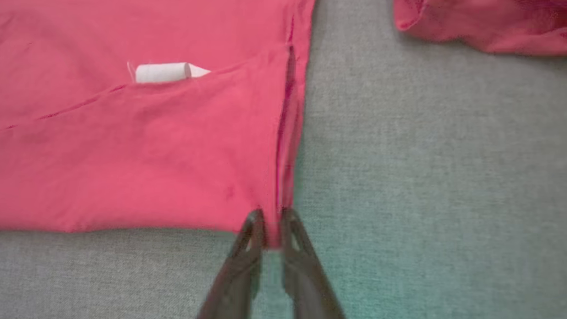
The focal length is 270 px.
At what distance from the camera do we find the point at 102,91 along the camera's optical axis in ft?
0.515

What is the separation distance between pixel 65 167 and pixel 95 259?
2.14 inches

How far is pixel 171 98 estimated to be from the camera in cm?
14.1

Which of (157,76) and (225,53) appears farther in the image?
(225,53)

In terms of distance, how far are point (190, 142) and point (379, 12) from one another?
140mm

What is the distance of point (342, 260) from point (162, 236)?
0.090m

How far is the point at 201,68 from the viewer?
164 mm

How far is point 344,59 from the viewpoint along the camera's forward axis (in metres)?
0.166

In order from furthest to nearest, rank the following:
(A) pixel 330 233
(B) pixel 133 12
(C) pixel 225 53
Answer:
1. (B) pixel 133 12
2. (C) pixel 225 53
3. (A) pixel 330 233

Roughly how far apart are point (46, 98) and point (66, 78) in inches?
0.71

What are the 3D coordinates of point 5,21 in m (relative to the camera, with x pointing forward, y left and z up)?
(0.204, 0.216, 0.109)

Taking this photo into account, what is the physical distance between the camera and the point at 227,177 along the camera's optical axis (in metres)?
0.122

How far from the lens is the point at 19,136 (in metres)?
0.150

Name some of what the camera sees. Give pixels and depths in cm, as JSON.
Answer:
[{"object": "garment", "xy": [81, 141], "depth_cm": 14.5}]

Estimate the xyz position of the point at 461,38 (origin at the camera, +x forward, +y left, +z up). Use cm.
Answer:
(16.2, -9.8, 6.6)

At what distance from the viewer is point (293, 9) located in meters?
0.176

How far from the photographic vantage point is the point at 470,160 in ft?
0.445

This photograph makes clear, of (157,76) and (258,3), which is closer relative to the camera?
(157,76)
